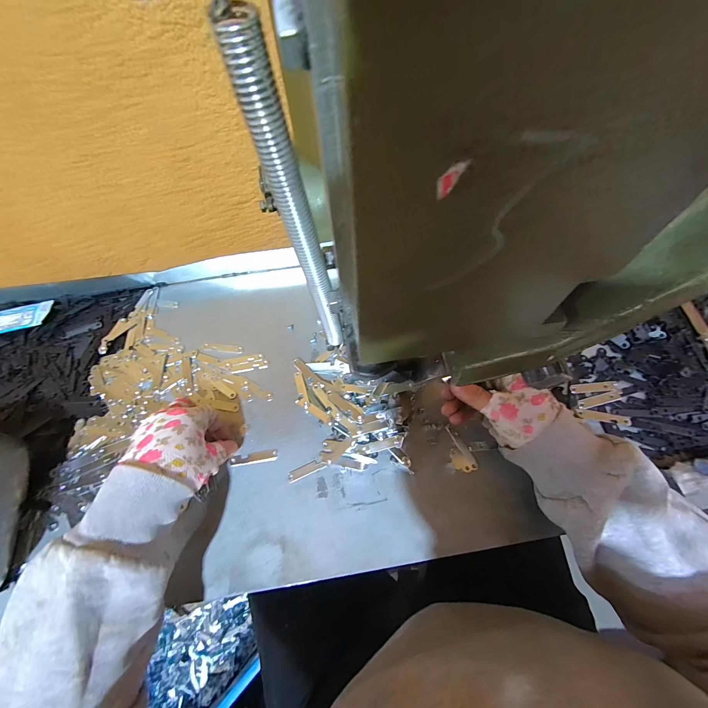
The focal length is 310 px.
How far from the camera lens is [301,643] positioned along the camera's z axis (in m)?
0.399

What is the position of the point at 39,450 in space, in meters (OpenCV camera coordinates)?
(-0.352, 0.108, 0.343)

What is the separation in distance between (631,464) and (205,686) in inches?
36.86

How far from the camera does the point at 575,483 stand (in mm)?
253

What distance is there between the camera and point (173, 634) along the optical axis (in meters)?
0.697

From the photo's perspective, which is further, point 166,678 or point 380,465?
point 166,678

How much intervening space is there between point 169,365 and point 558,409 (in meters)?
0.439

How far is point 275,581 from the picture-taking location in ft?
0.967

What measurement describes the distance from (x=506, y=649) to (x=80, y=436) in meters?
0.484

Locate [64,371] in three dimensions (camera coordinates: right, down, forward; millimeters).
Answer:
(-371, 23, 392)

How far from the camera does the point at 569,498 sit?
260 millimetres

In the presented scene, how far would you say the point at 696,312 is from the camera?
38.8cm

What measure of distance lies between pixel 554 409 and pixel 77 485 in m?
0.499

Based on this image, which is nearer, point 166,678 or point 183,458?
point 183,458

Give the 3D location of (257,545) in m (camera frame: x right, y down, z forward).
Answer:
(-0.097, 0.194, 0.309)

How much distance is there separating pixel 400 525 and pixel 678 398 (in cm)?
34.5

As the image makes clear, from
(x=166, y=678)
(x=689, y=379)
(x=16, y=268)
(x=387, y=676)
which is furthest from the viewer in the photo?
(x=16, y=268)

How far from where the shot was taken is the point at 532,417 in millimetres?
267

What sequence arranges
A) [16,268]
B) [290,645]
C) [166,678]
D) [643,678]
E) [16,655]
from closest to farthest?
1. [16,655]
2. [643,678]
3. [290,645]
4. [166,678]
5. [16,268]

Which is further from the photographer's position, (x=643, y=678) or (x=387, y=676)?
(x=387, y=676)

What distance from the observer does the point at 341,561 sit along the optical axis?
302mm

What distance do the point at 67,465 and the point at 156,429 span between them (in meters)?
0.178

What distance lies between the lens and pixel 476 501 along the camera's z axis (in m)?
0.319
